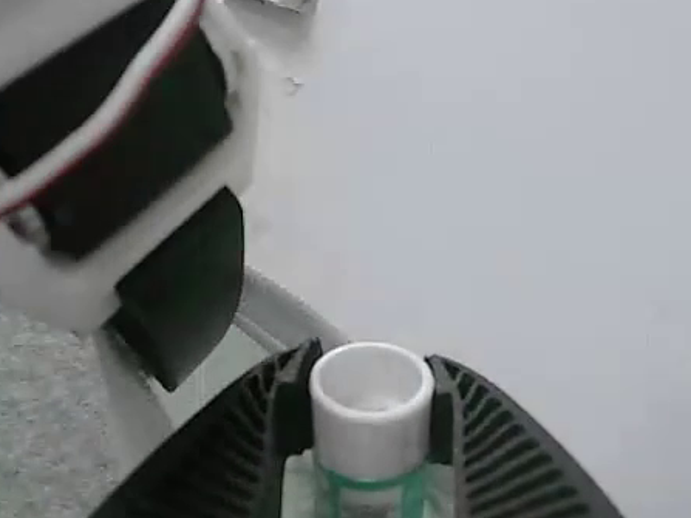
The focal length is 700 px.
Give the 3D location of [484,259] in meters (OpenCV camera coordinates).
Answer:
(0.097, 0.000, 0.479)

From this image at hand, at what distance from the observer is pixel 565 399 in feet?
1.453

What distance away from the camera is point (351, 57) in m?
0.549

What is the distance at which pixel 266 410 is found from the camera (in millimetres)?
112

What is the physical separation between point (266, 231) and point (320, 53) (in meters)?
0.163

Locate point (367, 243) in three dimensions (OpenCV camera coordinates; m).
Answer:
(0.017, -0.012, 0.551)

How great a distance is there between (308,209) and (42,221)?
0.487 meters

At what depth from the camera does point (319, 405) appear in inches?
4.58

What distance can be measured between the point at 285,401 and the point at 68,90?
57 millimetres

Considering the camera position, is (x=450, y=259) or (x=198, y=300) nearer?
(x=198, y=300)

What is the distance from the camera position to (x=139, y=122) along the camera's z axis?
11.2cm

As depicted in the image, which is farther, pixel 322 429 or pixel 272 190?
pixel 272 190

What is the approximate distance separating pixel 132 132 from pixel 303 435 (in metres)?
0.057

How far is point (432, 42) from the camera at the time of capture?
19.55 inches

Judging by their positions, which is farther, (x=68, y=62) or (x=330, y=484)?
(x=330, y=484)

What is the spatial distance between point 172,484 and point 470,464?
40 millimetres

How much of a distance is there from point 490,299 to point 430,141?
123 millimetres

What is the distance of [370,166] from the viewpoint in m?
0.544

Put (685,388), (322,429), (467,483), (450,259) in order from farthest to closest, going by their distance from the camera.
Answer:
(450,259) → (685,388) → (322,429) → (467,483)

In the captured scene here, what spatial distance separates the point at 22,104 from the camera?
97 mm

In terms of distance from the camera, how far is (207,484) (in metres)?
0.095

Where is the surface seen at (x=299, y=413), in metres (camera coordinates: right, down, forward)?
(-0.008, 0.026, 0.120)

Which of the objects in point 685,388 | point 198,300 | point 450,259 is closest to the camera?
point 198,300
